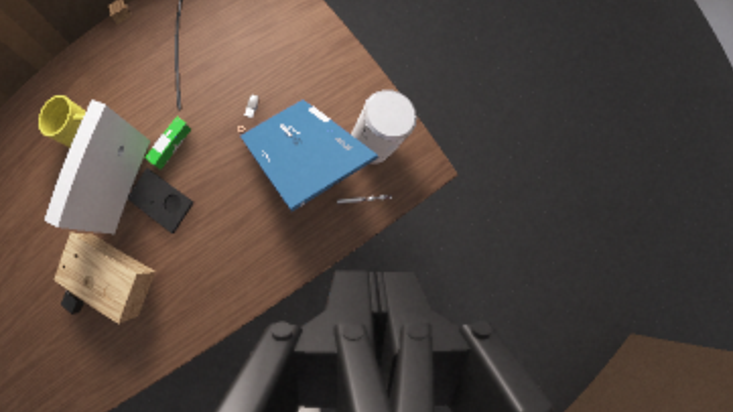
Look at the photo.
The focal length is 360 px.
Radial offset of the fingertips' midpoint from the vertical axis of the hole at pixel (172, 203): 8.7 inches
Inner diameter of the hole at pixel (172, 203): 1.1 inches
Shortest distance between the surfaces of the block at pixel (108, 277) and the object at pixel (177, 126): 5.5 inches
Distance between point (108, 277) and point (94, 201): 4.0 inches
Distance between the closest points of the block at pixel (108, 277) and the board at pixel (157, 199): 2.5 inches
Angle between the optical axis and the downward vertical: 13 degrees
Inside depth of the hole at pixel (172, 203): 0.3 inches
